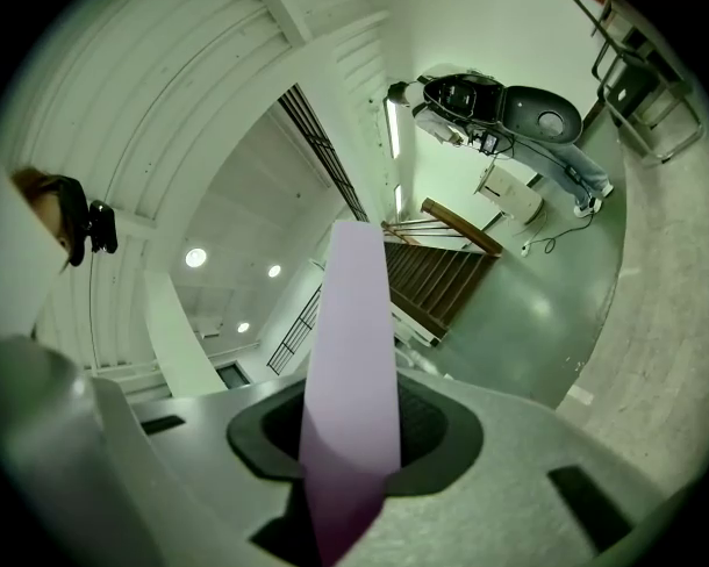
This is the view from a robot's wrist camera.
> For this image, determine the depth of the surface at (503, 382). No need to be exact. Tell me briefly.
The surface at (503, 382) is at a depth of 73 cm.
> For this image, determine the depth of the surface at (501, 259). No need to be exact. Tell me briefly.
The surface at (501, 259) is at a depth of 177 cm.
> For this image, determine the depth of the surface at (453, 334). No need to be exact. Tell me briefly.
The surface at (453, 334) is at a depth of 186 cm.
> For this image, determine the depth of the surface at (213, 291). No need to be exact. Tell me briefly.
The surface at (213, 291) is at a depth of 515 cm.
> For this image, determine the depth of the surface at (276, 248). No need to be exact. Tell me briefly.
The surface at (276, 248) is at a depth of 662 cm.
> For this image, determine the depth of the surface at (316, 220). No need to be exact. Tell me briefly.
The surface at (316, 220) is at a depth of 697 cm.
